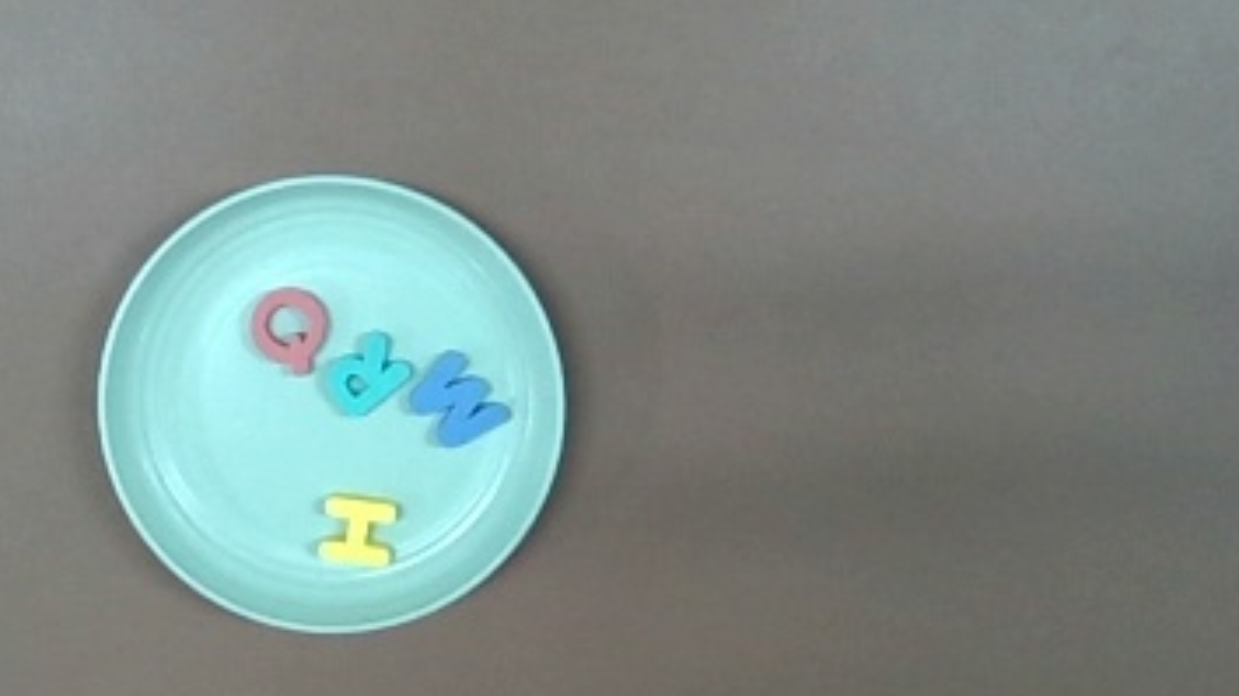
Prompt: To protect a centred gripper from the yellow H-shaped letter, on which side should a bumper pad go, right or left?
A: right
B: left
Response: B

Prompt: Is the pixel column number of the yellow H-shaped letter lower than that of the image's centre column?
A: no
B: yes
Response: B

